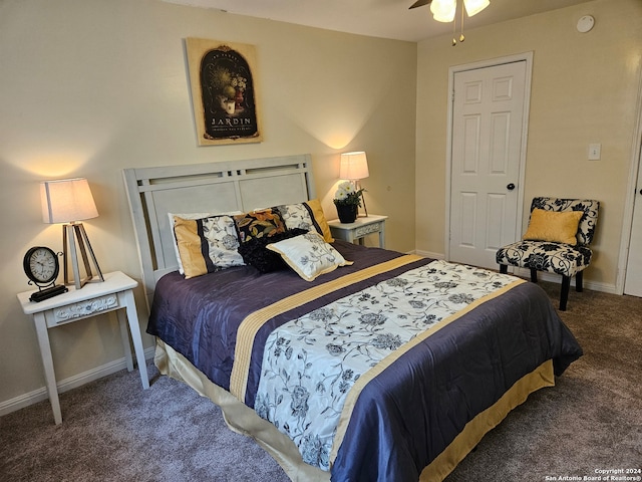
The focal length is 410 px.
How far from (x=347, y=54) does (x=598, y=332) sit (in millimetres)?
3114

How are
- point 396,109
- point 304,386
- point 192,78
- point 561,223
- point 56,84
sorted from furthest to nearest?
1. point 396,109
2. point 561,223
3. point 192,78
4. point 56,84
5. point 304,386

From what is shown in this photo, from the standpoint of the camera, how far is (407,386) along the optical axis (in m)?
1.50

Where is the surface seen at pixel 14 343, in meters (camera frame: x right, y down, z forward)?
(-1.81, 0.61, 2.42)

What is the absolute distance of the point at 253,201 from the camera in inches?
129

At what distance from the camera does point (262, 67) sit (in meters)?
3.28

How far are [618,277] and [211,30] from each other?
389 cm

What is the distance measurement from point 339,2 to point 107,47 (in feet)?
5.25

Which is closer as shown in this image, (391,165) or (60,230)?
(60,230)

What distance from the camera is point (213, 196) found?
305 centimetres

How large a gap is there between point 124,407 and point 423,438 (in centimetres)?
179

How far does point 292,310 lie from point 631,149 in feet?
10.3

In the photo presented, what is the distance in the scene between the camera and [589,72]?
3430 millimetres

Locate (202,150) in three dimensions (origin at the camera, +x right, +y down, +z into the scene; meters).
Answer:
(-0.88, -0.68, 3.05)

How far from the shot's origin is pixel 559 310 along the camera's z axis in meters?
3.33

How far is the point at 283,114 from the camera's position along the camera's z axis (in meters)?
3.49

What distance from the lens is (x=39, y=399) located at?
2.53m

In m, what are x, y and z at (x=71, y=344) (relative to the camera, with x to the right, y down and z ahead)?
(-1.59, 0.66, 2.61)

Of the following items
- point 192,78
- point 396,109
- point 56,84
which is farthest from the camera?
point 396,109

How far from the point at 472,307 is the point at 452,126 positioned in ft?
9.68

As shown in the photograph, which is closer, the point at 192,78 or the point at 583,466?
the point at 583,466

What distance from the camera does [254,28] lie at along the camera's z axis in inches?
125

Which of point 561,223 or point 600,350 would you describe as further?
point 561,223
